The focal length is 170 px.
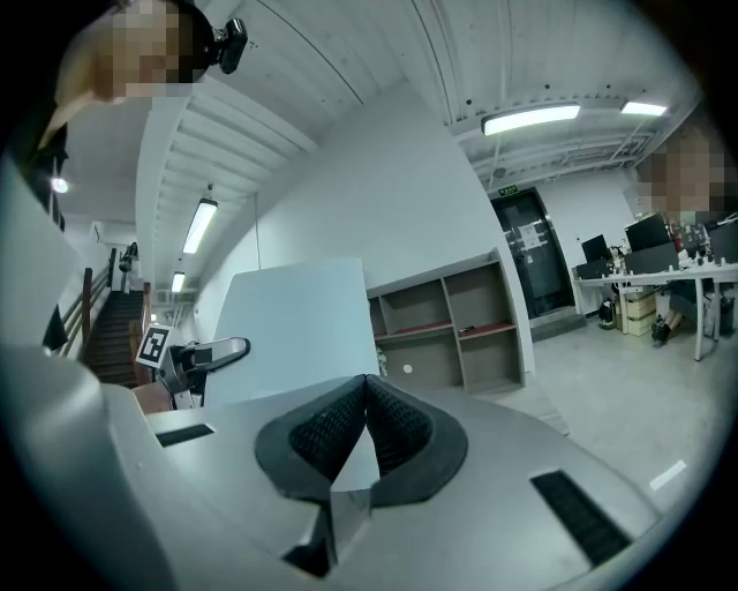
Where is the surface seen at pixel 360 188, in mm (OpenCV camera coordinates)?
(-63, -702, 1075)

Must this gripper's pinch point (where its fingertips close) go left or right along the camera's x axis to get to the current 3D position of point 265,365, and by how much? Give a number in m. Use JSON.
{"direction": "left", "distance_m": 0.127}

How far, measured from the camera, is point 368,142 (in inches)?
41.23

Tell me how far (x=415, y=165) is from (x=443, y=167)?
0.556ft

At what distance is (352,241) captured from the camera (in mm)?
1105

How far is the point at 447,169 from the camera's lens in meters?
0.81

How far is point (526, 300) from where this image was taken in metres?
2.62

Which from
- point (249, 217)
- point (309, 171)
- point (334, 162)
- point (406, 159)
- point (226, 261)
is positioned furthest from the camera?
point (226, 261)

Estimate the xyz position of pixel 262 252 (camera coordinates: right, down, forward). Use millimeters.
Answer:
(-1129, -424, 1639)

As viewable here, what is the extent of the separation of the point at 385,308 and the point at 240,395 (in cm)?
74.1

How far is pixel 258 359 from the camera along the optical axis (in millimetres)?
199

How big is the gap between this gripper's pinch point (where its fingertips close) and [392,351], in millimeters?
921

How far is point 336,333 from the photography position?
218mm

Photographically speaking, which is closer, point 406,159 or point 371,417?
point 371,417

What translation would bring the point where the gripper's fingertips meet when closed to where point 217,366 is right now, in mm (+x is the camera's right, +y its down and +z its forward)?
(-200, 48, 75)

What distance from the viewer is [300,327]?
223 mm

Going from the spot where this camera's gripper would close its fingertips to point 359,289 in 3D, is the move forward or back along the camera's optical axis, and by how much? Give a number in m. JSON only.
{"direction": "forward", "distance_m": 0.149}

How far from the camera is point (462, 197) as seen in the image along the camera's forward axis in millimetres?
783

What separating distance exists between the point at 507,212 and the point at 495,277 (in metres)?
3.26

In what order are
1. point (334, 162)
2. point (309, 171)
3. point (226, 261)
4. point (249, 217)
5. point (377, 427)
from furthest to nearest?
point (226, 261)
point (249, 217)
point (309, 171)
point (334, 162)
point (377, 427)

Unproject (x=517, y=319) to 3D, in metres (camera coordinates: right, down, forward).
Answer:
(0.601, 0.109, 0.581)

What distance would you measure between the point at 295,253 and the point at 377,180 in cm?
85.6

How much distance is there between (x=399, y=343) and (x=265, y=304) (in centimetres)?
82.7

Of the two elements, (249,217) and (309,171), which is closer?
(309,171)

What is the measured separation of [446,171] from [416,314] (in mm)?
823

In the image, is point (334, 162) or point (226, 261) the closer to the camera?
point (334, 162)

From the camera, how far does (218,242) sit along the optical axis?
2394 millimetres
